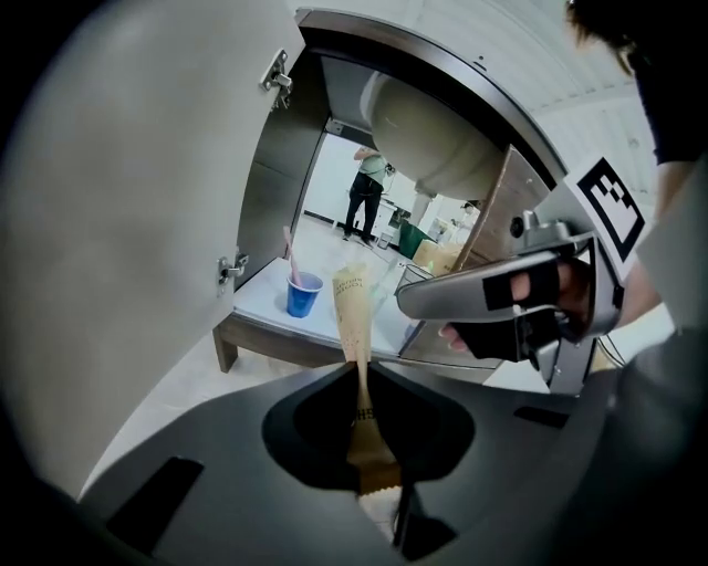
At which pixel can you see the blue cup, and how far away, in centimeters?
(302, 295), 29.2 cm
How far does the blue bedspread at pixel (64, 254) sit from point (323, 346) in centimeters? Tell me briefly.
The camera can't see the blue bedspread from here.
